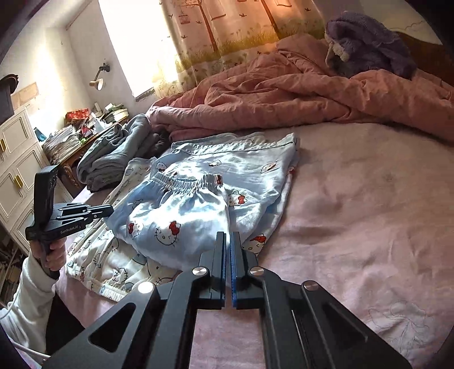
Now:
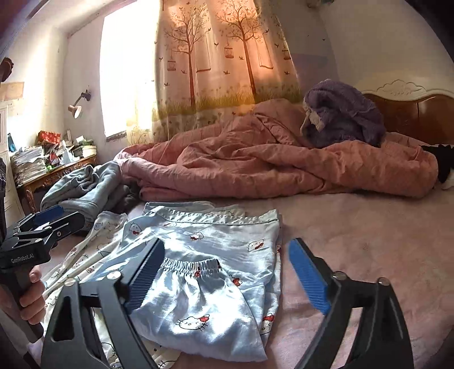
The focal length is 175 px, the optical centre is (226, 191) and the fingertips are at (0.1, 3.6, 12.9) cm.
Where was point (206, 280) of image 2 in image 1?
[200, 194]
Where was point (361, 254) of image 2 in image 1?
[382, 184]
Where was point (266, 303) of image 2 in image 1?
[263, 223]
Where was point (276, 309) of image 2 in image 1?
[273, 230]
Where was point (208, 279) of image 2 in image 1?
[202, 193]
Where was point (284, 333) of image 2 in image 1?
[277, 257]
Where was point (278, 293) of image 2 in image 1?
[280, 213]
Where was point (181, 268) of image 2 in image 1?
[185, 188]
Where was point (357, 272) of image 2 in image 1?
[375, 203]
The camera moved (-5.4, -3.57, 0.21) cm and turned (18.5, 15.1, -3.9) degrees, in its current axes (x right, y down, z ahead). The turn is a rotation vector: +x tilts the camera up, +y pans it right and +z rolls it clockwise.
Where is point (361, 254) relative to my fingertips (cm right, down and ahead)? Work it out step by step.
Same point in image 1: (382, 184)
Lens distortion: too large to triangulate
Estimated depth: about 20.0 cm
Right of the camera: about 21.1 cm
Down from the camera: about 9.9 cm
From the fingertips = (right, down, depth) - fingertips = (21.1, 9.9, 20.0) - (0.1, 3.6, 12.9) = (21.0, 6.3, 7.1) cm
If I closed now, would that point be between the fingertips? no
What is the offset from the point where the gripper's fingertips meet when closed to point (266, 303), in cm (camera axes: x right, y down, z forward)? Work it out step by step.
Same point in image 1: (263, 223)
Lens distortion: too large to triangulate
Estimated depth: about 16.3 cm
Right of the camera: about 4.4 cm
Down from the camera: about 12.6 cm
From the fingertips = (right, down, depth) - fingertips = (4.4, 12.6, 16.3) - (0.1, 3.6, 12.9) = (4.3, 9.0, 3.4) cm
If I closed now, would that point be between the fingertips? no
